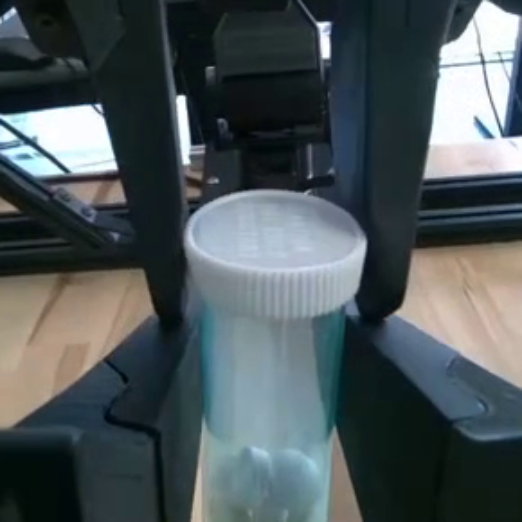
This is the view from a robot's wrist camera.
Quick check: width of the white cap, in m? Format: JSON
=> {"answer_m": 0.026}
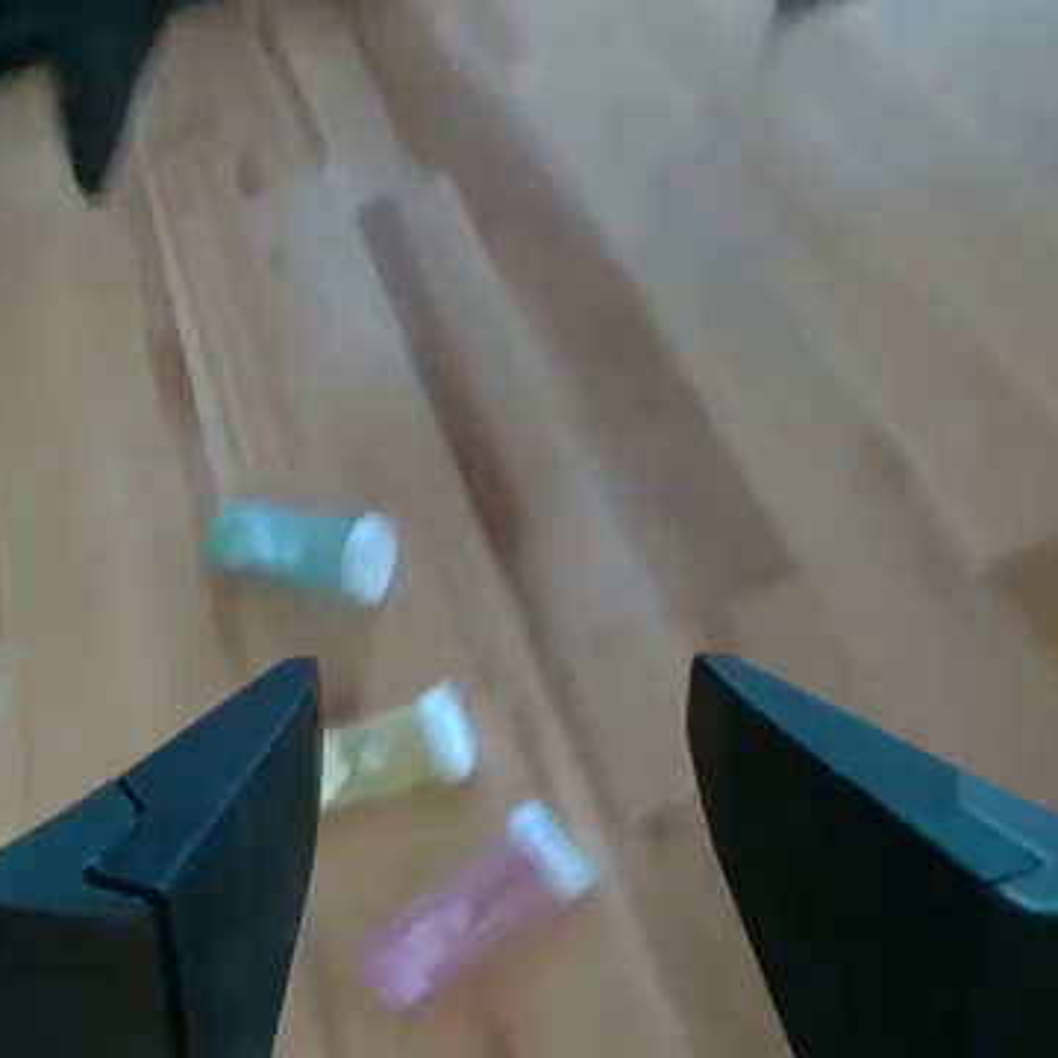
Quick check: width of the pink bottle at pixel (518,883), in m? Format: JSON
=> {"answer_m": 0.023}
